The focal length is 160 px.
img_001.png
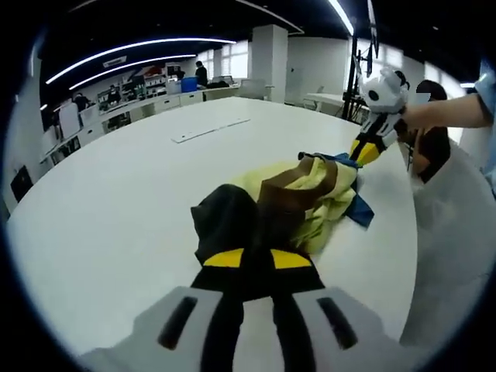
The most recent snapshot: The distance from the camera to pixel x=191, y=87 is 213.6cm.
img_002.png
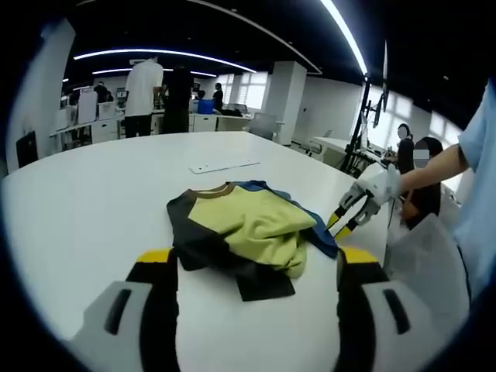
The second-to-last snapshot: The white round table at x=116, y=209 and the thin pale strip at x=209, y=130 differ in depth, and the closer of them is the white round table.
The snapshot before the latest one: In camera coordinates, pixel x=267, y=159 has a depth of 33.3cm.
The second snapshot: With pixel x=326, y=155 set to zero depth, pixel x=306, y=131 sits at 241.2cm.
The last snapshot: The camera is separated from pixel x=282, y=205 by 35.9cm.
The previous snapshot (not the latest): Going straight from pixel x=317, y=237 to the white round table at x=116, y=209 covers 30.2cm.
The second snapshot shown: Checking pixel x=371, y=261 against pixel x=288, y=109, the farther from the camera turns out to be pixel x=288, y=109.
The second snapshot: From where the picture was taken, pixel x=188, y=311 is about 14.8cm away.
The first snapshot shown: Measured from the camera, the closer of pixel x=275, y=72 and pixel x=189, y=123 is pixel x=189, y=123.
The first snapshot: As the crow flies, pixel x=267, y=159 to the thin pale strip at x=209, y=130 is 25.4cm.
